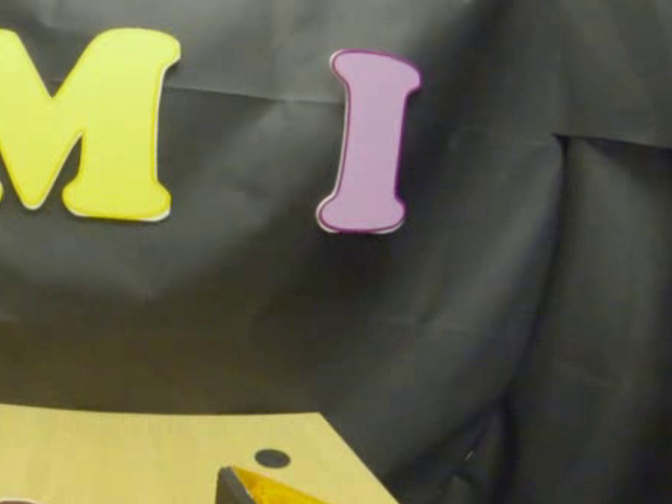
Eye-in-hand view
Find the depth of the spot at (350,87). Report lengths in cm.
=> Close to 72.9 centimeters.
Find the depth of the spot at (353,177). Report lengths in cm.
=> Close to 74.8 centimeters.
Find the depth of the spot at (24,365). Report lengths in cm.
=> Close to 59.7 centimeters.
Find the depth of the spot at (444,468). Report lengths in cm.
=> Close to 91.1 centimeters.
